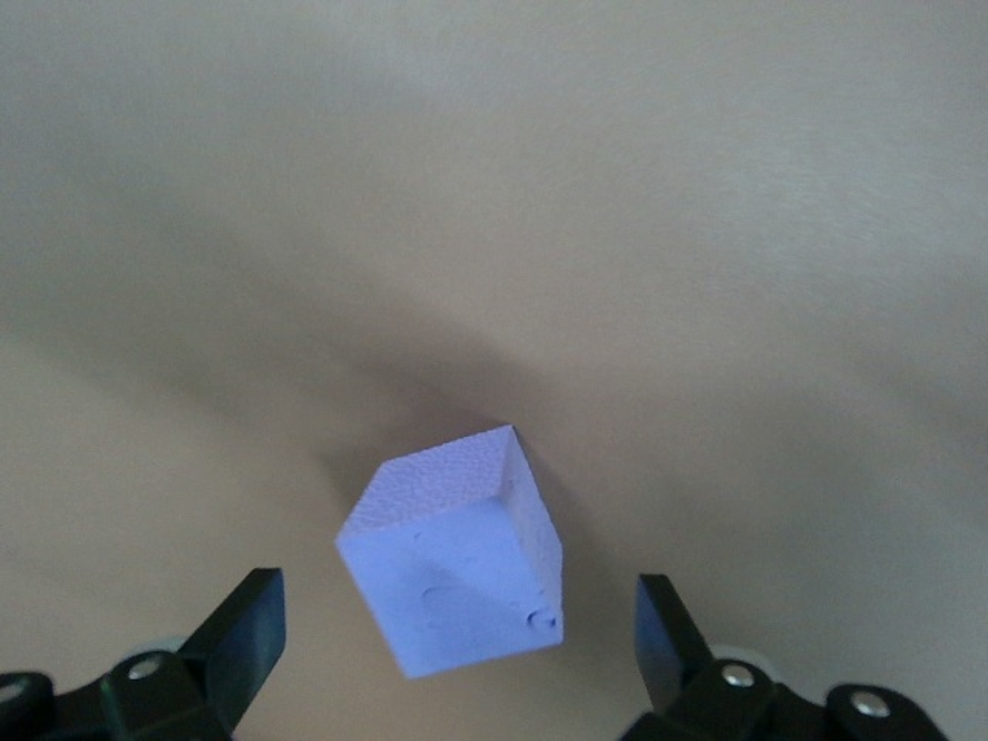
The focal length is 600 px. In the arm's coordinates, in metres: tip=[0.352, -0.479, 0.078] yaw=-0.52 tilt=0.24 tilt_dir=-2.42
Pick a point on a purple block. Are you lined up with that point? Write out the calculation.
Purple block: at (456, 562)
Spot straight below the gripper: (473, 545)
Error right in the image ≈ -0.005 m
Error up in the image ≈ -0.007 m
Image right, in the arm's axes = (cos(yaw), sin(yaw)) = (cos(-0.52), sin(-0.52)) = (0.868, -0.497)
Image up, in the arm's axes = (-sin(yaw), cos(yaw)) = (0.497, 0.868)
Move = error right × image right + error up × image up = -0.005 × (0.868, -0.497) + (-0.007) × (0.497, 0.868) = (-0.008, -0.004) m
New position = tip + move = (0.352, -0.479) + (-0.008, -0.004) = (0.344, -0.483) m
Length of the move = √((-0.008)² + (-0.004)²) = 0.009 m
Lined up (within 0.02 m)? 0.009 < 0.02, so yes
